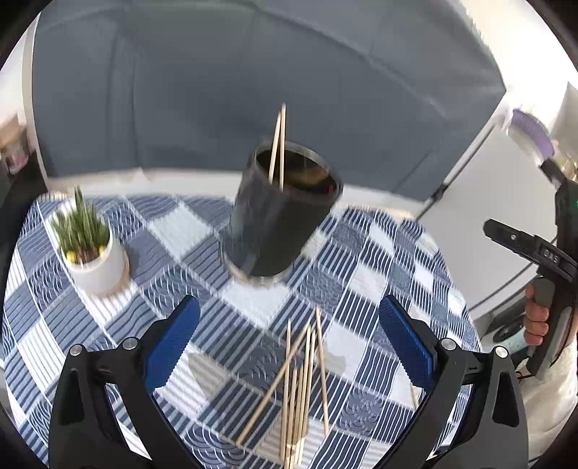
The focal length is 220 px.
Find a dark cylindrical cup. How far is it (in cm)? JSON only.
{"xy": [271, 223], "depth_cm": 21.8}
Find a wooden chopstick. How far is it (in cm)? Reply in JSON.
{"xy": [249, 424], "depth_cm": 17.6}
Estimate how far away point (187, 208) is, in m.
0.331
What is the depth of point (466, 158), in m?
0.614
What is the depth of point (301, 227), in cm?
22.5
